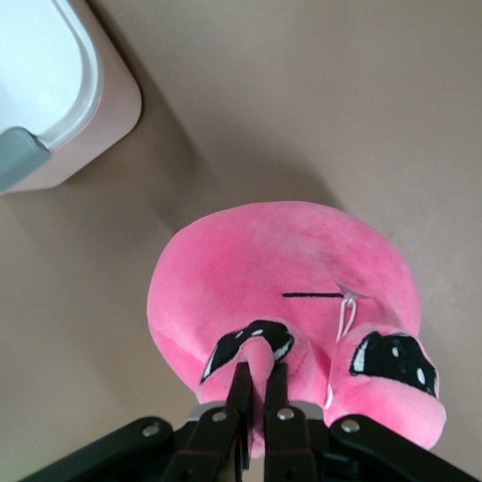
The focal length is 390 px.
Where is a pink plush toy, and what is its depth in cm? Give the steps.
Pixel: (261, 285)
Opposite edges: (150, 293), (418, 333)
Apparent span = √((418 − 150)² + (333 − 293)²) = 271 px
Actual span ≈ 15.2 cm
Depth = focal length × actual span / apparent span = 390 × 15.2 / 271 = 21.9 cm
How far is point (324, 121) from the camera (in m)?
0.453
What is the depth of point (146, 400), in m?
0.530
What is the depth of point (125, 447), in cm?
10.1
